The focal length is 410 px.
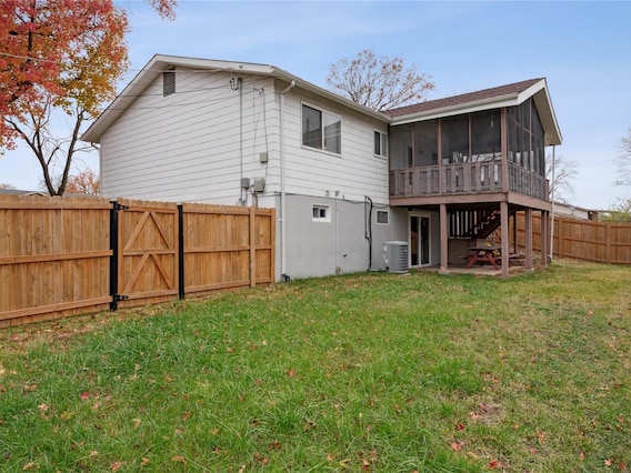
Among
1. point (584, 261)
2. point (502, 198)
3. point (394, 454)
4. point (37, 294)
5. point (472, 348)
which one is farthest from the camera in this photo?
point (584, 261)

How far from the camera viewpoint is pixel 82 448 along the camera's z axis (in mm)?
2698

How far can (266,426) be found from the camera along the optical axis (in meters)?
3.03

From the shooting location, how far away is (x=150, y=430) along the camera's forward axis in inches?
116

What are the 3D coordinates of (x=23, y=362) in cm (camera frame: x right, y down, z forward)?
(-308, 133, 417)

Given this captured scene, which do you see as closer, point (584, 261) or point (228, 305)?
point (228, 305)

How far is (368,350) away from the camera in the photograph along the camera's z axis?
4705mm

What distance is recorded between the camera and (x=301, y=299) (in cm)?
775

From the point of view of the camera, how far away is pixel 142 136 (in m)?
13.6

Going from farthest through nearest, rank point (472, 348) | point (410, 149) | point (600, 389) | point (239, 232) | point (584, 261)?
point (584, 261), point (410, 149), point (239, 232), point (472, 348), point (600, 389)

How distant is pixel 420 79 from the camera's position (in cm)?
2656

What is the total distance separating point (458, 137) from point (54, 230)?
11.3 meters

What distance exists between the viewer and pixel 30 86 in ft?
46.3

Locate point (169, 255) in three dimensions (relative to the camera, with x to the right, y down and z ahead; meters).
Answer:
(-2.83, 0.38, 7.74)

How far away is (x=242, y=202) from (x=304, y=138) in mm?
2397

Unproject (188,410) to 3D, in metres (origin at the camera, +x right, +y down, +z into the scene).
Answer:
(-1.03, 1.40, 3.23)

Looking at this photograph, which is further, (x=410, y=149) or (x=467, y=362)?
(x=410, y=149)

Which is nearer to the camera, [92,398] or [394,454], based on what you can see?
[394,454]

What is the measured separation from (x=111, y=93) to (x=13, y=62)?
5923mm

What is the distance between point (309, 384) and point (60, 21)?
1712cm

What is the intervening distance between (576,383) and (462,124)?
10083 mm

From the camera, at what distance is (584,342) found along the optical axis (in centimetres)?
554

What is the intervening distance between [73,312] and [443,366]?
18.5 feet
